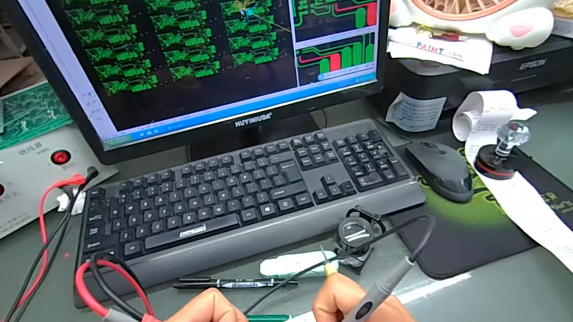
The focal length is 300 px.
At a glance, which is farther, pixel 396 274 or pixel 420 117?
pixel 420 117

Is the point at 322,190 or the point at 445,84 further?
the point at 445,84

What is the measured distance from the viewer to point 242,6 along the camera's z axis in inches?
14.13

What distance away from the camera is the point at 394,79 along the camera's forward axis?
462 mm

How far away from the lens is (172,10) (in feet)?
1.116

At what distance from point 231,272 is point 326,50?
0.321 metres

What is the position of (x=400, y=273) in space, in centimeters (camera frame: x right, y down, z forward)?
(6.6, 6.6, 17.2)

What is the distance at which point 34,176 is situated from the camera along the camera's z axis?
0.391 m

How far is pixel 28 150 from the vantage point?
1.223ft

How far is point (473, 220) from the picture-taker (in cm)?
38.0

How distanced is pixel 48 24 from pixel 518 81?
0.640 metres

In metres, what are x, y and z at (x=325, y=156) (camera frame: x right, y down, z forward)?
(0.057, -0.007, 0.429)

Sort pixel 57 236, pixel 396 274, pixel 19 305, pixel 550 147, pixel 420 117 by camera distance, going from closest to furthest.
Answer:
pixel 396 274
pixel 19 305
pixel 57 236
pixel 420 117
pixel 550 147

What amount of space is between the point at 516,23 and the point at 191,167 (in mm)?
493

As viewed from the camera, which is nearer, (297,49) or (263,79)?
(297,49)

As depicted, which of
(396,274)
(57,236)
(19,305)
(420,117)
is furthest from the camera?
(420,117)

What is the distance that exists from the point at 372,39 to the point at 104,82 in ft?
1.193

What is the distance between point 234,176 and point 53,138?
24.4 cm

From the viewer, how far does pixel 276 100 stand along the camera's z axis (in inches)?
17.61

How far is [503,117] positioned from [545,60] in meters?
0.114

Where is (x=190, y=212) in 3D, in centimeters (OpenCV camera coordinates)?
(-12.3, 6.6, 37.8)

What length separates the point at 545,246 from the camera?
33.3 centimetres

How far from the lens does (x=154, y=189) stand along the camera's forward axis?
1.318 ft
